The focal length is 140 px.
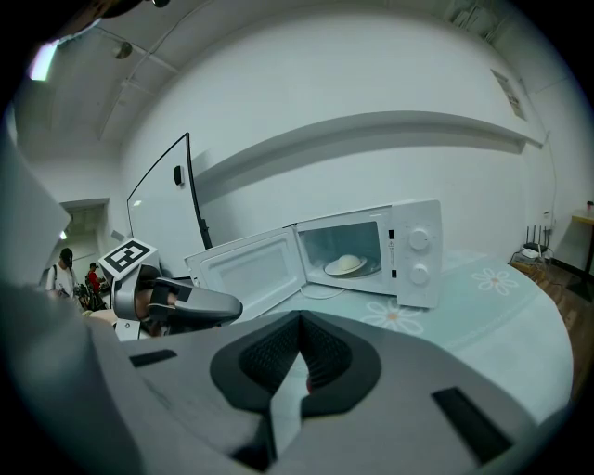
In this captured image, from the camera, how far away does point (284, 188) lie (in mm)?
879

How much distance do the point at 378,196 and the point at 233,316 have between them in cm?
92.5

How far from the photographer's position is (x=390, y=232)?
30.3 centimetres

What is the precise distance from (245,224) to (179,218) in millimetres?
443

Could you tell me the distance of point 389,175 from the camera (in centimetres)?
74.8

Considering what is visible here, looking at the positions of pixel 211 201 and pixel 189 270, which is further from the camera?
pixel 211 201

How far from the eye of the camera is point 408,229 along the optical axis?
245 mm

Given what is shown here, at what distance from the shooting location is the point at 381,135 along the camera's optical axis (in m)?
0.71

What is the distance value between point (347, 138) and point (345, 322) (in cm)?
99.8

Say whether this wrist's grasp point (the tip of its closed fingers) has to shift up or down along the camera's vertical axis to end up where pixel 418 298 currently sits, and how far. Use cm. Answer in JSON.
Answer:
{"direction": "down", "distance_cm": 9.0}

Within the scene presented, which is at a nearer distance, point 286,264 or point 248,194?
point 286,264

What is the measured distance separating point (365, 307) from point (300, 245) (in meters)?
0.31

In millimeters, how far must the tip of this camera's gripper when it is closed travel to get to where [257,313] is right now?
391

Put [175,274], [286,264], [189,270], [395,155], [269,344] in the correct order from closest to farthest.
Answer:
[269,344], [189,270], [286,264], [395,155], [175,274]

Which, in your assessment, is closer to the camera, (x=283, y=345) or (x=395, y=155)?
(x=283, y=345)

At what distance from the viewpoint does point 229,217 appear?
38.78 inches

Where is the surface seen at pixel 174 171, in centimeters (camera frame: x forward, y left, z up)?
(64.0, 74.8, 40.4)

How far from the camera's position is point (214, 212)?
3.295ft

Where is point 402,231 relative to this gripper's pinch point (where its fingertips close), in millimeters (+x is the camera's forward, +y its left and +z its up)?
(152, -228, 66)

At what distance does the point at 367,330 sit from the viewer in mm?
68

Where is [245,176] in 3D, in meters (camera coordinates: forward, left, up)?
(0.906, 0.372, 0.428)

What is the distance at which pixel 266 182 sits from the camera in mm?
890

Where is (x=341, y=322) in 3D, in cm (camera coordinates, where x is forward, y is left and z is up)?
(8.1, -2.8, -5.5)

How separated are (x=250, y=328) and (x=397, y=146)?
1125mm

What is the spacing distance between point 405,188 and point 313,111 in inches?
28.19

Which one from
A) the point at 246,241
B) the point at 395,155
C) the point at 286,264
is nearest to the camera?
the point at 246,241

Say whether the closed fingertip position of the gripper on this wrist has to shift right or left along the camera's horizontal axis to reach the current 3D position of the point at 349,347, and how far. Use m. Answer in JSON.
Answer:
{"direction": "right", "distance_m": 0.032}
